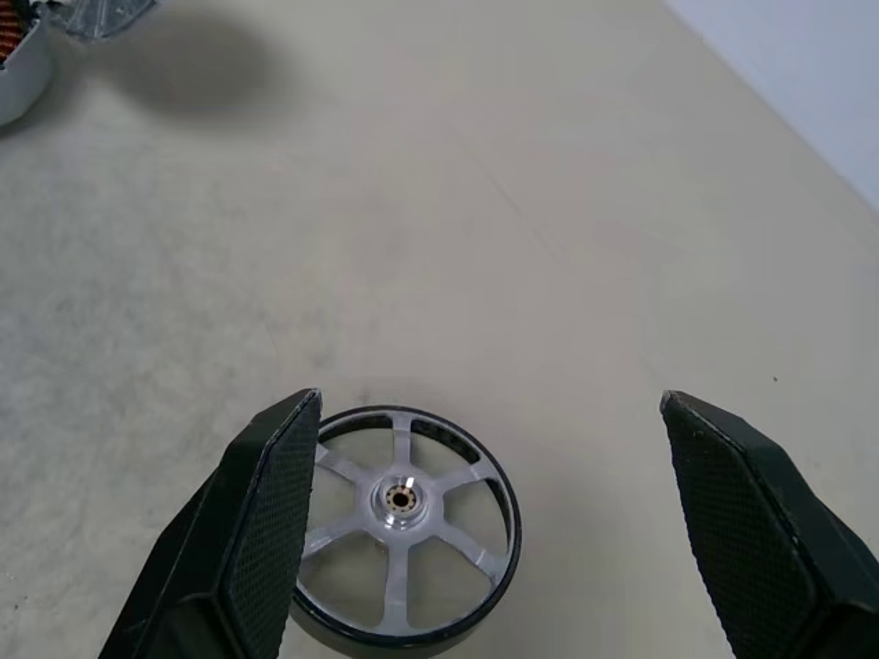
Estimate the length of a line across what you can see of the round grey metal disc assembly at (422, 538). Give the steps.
Real size: about 5.5 cm
Edge pixels: (327, 523), (518, 554)
Size in the image = sqrt((518 - 327)^2 + (554 - 523)^2) = 193 px
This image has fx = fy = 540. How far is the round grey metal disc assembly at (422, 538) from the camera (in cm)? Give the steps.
Distance from the camera = focal length * real size / size in the image = 540 * 5.5 / 193 = 15.4 cm
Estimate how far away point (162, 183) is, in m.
0.214
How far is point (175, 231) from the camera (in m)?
0.204
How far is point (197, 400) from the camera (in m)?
0.173
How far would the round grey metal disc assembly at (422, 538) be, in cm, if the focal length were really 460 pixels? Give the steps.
Distance from the camera = focal length * real size / size in the image = 460 * 5.5 / 193 = 13.1 cm
